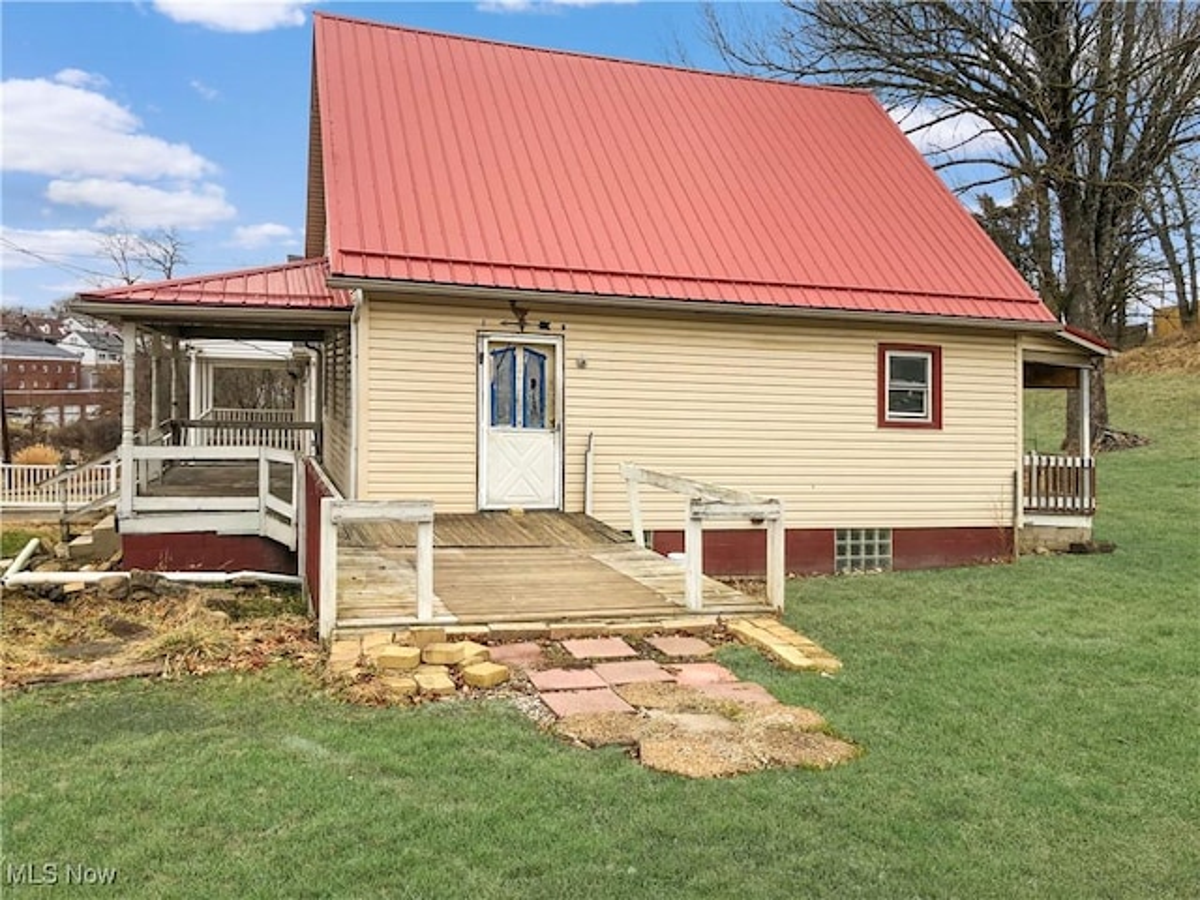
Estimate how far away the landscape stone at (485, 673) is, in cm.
585.2
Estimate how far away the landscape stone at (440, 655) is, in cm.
617.0
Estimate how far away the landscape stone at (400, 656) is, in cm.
603.1
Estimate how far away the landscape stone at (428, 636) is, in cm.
662.5
